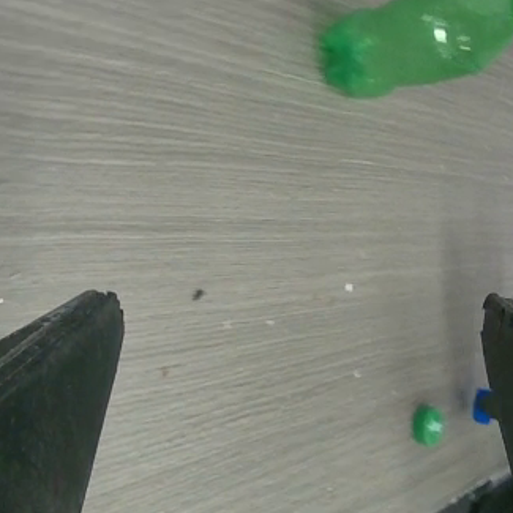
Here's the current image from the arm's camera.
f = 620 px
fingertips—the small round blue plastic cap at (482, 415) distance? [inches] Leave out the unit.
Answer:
17.6
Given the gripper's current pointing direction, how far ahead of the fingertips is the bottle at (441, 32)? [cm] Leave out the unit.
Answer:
24.3
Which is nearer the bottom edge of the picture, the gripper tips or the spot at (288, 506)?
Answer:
the spot at (288, 506)
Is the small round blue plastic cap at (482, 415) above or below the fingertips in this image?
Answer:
below
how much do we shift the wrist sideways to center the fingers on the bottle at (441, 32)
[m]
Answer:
0.081 right
